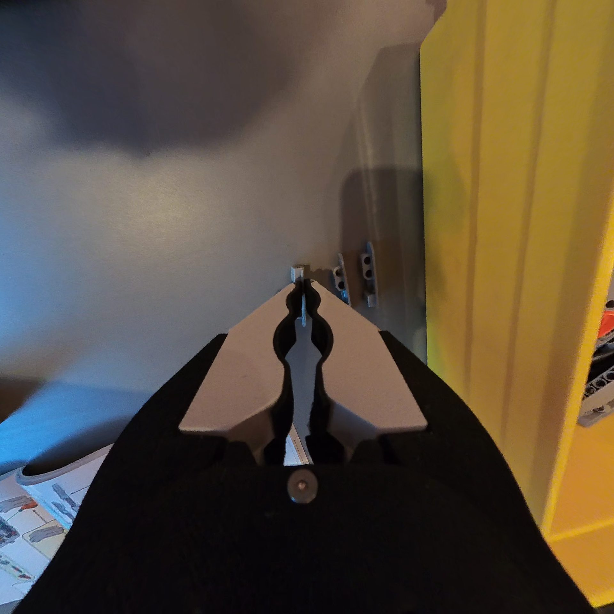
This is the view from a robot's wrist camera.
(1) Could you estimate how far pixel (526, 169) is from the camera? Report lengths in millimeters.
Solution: 78
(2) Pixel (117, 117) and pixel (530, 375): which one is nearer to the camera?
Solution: pixel (530, 375)
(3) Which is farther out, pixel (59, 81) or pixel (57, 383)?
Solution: pixel (57, 383)
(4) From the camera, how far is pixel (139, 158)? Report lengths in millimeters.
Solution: 126
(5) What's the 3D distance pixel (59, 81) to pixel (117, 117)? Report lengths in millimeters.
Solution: 24
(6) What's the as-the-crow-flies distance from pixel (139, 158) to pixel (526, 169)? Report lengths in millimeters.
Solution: 159
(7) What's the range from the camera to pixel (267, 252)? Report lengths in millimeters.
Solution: 150
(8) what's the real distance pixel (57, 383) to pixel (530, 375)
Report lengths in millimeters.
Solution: 244
